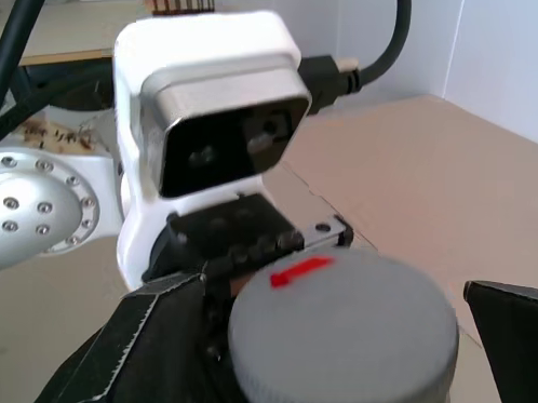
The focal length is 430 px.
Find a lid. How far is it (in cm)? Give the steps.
Location: (341, 340)
Opposite edges: (230, 343), (457, 343)
Size in the image = 457 - 230 = 227 px
Physical size ≈ 4.7 cm
Distance = focal length × physical size / size in the image = 430 × 4.7 / 227 = 8.9 cm
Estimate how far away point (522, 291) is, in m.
0.085
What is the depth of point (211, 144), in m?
0.107
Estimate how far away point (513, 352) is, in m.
0.083
